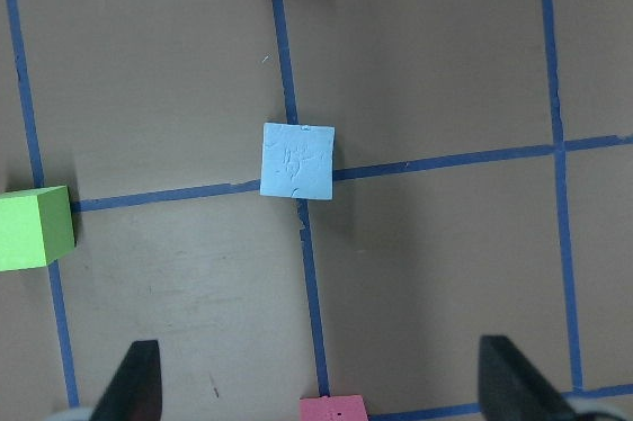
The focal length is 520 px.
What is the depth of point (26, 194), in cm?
45.0
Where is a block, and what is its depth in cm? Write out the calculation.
Location: (20, 230)
Edges: (15, 191), (26, 268)
Span in pixels = √((26 - 15)² + (268 - 191)²) = 78 px
True span ≈ 6.5 cm
Distance from the camera = focal length · true span / span in pixels = 520 · 6.5 / 78 = 43.3 cm
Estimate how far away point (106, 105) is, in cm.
48.3
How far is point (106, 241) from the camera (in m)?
0.49
